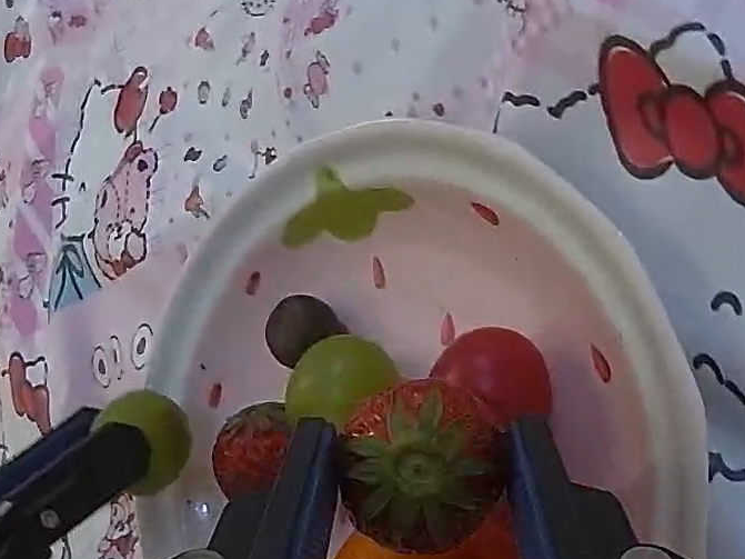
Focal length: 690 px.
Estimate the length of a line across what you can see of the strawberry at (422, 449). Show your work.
Actual span ~ 3.2 cm
Edges: (421, 380), (425, 554)
Span in the image = sqrt((425 - 421)**2 + (554 - 380)**2) = 174 px
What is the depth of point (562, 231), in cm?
15.1
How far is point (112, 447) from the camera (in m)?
0.177
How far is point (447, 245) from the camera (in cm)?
18.6
